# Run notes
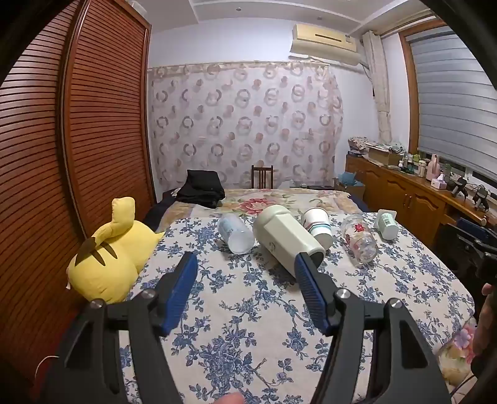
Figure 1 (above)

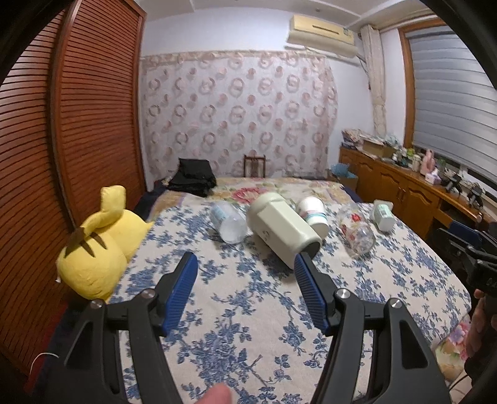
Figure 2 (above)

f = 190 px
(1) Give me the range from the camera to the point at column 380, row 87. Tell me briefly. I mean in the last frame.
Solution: Roughly 146 cm from the viewpoint.
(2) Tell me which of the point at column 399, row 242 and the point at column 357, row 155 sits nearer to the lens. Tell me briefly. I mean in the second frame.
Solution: The point at column 399, row 242, I think.
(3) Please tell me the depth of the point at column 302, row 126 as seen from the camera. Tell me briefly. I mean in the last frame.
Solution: Around 200 cm.
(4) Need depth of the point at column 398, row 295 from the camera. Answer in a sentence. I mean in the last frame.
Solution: The camera is 22 cm from the point at column 398, row 295.
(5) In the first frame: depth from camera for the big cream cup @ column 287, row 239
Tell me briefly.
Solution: Somewhere near 31 cm.
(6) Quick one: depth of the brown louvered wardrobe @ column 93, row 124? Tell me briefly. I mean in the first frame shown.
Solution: Somewhere near 58 cm.
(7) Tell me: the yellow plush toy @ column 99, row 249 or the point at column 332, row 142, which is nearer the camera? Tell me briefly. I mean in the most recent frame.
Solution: Should be the yellow plush toy @ column 99, row 249.
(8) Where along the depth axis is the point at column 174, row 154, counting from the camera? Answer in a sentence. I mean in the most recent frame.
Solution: The camera is 205 cm from the point at column 174, row 154.
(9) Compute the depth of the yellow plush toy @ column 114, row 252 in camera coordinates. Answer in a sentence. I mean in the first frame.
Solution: The yellow plush toy @ column 114, row 252 sits about 51 cm away.
